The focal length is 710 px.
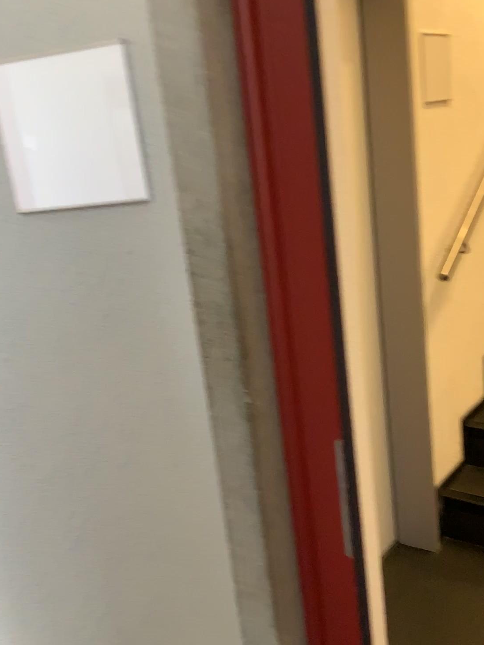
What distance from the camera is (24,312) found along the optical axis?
1.11m

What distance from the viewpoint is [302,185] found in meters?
1.03

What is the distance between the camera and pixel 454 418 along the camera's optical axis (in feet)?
9.13

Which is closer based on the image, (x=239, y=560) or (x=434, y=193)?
(x=239, y=560)

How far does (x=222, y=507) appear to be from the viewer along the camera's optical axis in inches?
42.6

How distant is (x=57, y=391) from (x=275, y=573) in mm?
459

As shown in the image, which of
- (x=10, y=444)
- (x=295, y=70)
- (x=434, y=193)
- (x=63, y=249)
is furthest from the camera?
(x=434, y=193)

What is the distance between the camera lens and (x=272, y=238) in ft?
3.42

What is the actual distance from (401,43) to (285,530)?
1.62 m

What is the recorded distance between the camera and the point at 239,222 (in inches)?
39.4

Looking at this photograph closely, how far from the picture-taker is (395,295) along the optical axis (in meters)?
2.40

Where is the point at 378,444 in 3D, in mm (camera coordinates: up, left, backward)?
(-438, -491, -2531)

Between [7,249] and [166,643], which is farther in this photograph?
[166,643]

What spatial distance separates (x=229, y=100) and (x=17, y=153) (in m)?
0.32

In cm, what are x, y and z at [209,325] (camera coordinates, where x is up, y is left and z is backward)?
(0, 5, -100)

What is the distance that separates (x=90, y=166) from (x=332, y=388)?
506 millimetres

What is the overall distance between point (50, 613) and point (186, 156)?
0.87m

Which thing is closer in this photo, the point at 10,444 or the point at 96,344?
the point at 96,344

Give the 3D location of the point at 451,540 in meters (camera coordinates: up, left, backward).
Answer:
(-0.82, -0.78, -2.63)

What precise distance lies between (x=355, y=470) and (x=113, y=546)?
1.42 feet

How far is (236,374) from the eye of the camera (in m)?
1.02

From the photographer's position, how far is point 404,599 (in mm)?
2337

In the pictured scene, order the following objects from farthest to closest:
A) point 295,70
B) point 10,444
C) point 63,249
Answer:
1. point 10,444
2. point 63,249
3. point 295,70
